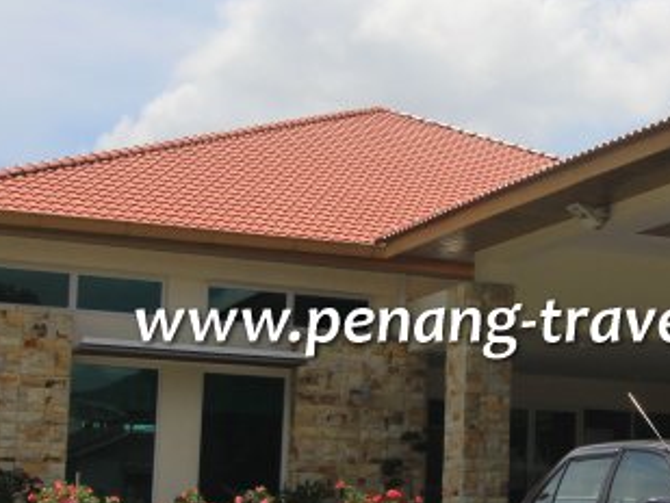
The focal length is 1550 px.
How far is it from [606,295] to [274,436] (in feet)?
15.8

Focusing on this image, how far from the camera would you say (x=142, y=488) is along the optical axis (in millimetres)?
20294

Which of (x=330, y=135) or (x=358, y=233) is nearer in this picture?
(x=358, y=233)

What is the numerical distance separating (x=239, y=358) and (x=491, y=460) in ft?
11.7

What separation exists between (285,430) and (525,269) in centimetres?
389

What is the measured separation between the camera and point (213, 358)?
20.3m

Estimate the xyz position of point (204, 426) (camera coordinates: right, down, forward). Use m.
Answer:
(-1.68, 2.29, 20.56)

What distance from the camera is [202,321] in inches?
808

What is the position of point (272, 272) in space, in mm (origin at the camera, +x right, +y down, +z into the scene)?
(-825, 280, 20984)

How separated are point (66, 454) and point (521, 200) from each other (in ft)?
23.1

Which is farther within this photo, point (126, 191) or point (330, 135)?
point (330, 135)

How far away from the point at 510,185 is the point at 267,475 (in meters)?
6.37

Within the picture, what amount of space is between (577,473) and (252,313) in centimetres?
1061

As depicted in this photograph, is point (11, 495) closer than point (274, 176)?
Yes

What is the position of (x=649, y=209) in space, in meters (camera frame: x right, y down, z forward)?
(3.24, -0.45, 15.81)

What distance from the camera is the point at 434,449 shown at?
22707 mm

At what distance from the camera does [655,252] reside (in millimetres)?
20049

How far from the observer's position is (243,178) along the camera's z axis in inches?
896

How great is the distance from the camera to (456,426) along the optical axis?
1940 centimetres

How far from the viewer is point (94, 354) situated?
19964mm

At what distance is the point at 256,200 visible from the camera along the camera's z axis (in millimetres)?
21775
